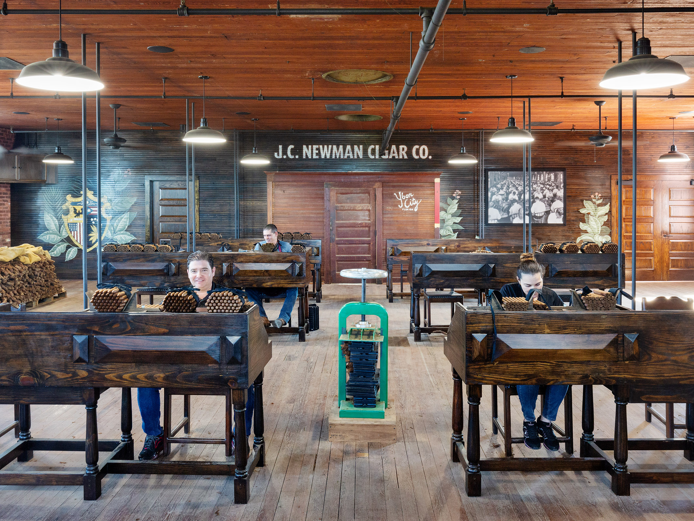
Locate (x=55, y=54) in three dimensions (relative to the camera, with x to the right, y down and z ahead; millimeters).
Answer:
(-1815, -1282, 3487)

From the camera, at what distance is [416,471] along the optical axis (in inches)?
127

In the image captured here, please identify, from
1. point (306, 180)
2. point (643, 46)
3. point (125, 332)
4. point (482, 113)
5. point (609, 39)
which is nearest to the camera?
point (125, 332)

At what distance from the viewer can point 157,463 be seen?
3.04 m

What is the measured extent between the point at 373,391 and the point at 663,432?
1970 millimetres

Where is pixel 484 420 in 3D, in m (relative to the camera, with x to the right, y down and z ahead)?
(0.99, 1.15, 4.04)

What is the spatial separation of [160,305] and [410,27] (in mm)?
3717

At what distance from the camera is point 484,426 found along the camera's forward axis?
392cm

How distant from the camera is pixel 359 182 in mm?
12222

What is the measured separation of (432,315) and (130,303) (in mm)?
6001

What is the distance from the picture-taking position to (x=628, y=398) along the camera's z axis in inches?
113

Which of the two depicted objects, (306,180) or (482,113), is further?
(306,180)

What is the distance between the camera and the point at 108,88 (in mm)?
8015

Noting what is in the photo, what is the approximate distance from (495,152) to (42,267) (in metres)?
9.25

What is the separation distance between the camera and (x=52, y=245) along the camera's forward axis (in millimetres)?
12570

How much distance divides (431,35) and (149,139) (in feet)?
31.1

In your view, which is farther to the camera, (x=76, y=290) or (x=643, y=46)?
(x=76, y=290)

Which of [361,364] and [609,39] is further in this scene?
[609,39]

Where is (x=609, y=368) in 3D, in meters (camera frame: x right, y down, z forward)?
(1.31, 0.54, 2.83)

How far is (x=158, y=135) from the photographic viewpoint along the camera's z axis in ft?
40.6

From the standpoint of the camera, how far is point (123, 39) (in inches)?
227

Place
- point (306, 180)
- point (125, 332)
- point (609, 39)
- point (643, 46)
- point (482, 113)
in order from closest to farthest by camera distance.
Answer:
point (125, 332), point (643, 46), point (609, 39), point (482, 113), point (306, 180)

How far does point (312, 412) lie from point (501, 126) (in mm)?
9128
